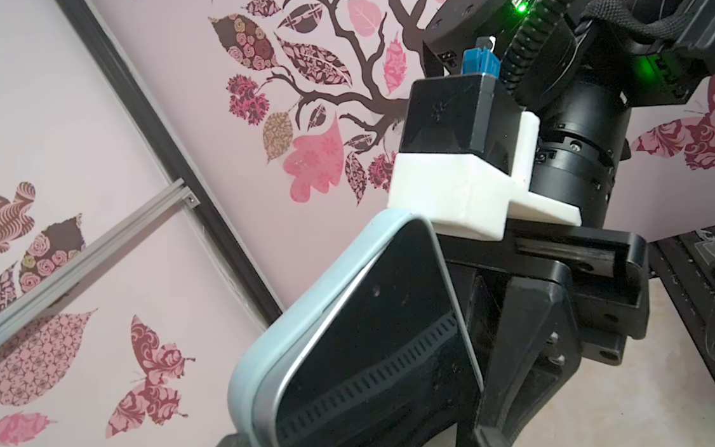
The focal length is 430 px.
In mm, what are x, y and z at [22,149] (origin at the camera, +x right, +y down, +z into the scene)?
(-502, -104, 631)

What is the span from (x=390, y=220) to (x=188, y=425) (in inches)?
30.89

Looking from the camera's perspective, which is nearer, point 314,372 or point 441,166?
point 314,372

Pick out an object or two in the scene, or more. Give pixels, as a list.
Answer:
- black glass-screened phone [374, 371]

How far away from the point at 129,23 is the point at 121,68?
78mm

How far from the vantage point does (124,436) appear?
663 mm

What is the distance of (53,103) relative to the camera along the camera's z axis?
0.69 metres

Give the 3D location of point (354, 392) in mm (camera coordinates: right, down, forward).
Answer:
(-1, 41, 112)

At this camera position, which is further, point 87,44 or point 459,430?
point 87,44

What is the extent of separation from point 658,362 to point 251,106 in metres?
0.71

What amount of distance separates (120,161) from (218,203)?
0.642 feet

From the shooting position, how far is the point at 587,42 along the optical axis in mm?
212

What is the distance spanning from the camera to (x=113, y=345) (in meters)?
0.69

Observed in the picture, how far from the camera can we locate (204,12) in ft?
2.34

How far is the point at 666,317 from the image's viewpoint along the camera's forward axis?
0.58 metres

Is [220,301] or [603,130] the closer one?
[603,130]

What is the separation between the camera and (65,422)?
597 mm

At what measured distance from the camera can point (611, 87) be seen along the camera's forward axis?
8.89 inches
